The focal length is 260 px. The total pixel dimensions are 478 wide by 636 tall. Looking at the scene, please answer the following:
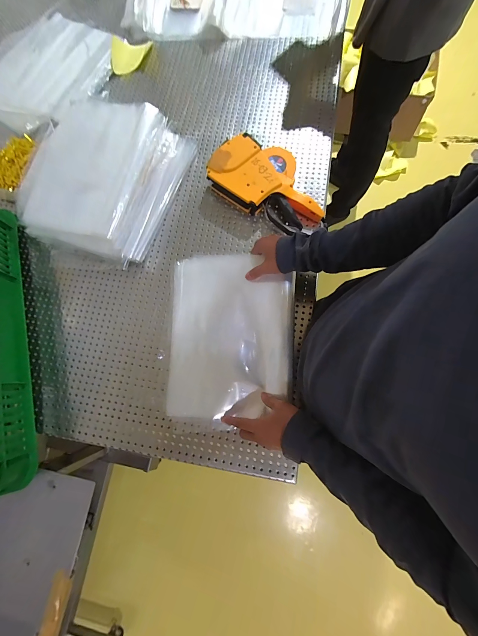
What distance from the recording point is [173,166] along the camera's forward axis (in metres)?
0.565

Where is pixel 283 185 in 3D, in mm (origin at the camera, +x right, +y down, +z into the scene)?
(93, -274, 538)

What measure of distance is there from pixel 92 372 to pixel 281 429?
1.282 ft

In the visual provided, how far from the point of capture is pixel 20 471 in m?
0.460

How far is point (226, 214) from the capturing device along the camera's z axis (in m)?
0.583

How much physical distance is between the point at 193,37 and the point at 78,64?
1.033 ft

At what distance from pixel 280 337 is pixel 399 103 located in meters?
0.890

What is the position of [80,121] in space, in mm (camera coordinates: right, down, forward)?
(-327, -406, 537)

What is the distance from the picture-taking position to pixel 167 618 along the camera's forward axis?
1.325 m

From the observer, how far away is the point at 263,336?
0.522 metres

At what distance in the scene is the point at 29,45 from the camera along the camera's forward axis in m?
0.696

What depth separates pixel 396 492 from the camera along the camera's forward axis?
313 millimetres

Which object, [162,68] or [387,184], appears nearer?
[162,68]

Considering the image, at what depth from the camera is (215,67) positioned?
0.687 m

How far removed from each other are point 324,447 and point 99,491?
1.242m

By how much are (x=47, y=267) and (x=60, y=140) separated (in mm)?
261

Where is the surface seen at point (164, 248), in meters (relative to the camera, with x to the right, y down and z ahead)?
(-0.164, -0.154, 0.576)

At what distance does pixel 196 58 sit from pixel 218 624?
8.254ft

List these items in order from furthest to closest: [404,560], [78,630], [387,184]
[387,184] → [78,630] → [404,560]

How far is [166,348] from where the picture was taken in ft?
1.727

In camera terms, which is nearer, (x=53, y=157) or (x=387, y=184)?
(x=53, y=157)

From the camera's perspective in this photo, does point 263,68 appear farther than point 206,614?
No

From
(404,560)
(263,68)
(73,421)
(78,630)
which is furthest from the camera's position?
(78,630)
